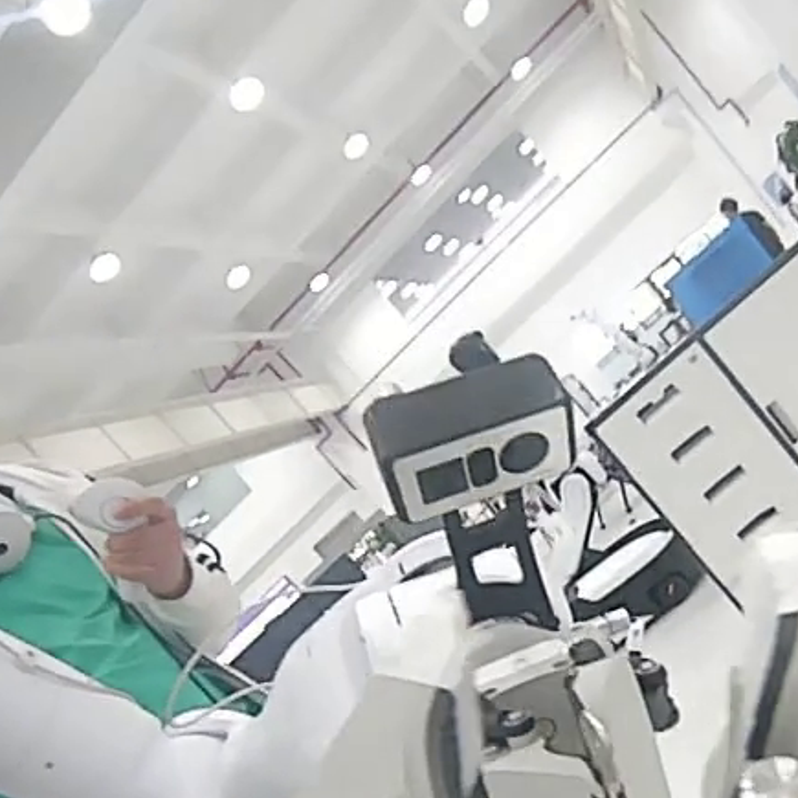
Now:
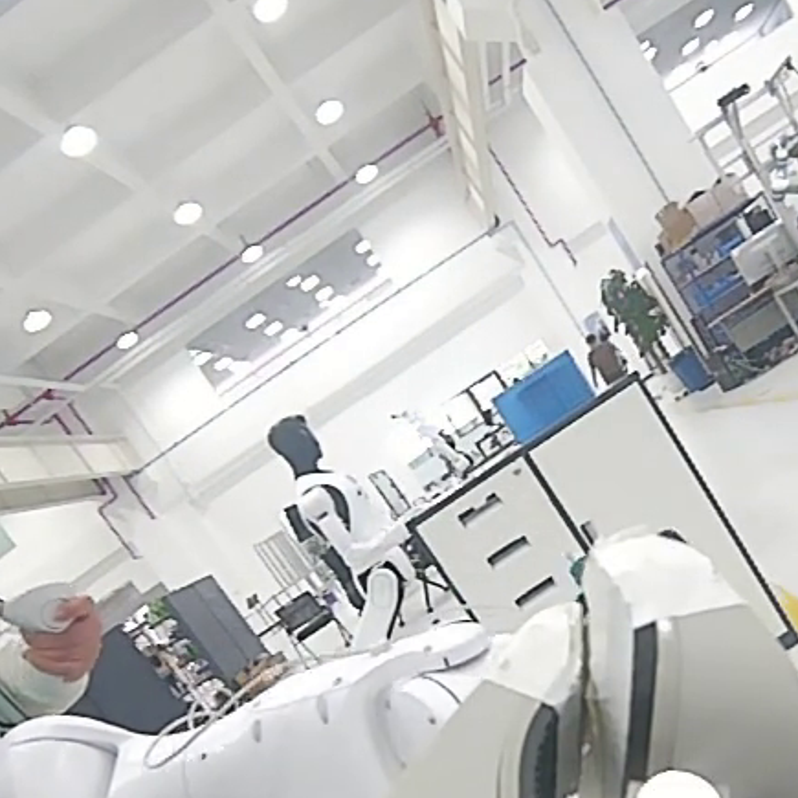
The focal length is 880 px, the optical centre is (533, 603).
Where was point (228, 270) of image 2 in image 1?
[400, 196]
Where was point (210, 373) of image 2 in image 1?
[398, 301]
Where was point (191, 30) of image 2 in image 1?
out of view
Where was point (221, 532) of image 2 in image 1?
hidden
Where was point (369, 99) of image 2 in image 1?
out of view
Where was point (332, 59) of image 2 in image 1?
out of view
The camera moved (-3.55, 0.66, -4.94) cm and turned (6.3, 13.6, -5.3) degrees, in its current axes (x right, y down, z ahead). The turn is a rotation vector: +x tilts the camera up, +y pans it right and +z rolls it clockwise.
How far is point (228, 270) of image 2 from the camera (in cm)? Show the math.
In image 1: (400, 196)
Lens distortion: small
Corrected for the turn = (400, 196) rotated by (-6.3, -13.6, 5.3) degrees = (221, 268)
Disparity in x = 221 - 228 = -7 px, too small to triangulate
Depth by eye: about 653.4 cm
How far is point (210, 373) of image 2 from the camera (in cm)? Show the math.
In image 1: (398, 301)
Lens distortion: small
Corrected for the turn = (398, 301) rotated by (-6.3, -13.6, 5.3) degrees = (206, 369)
Disparity in x = 206 - 210 = -4 px, too small to triangulate
Depth by eye: about 678.5 cm
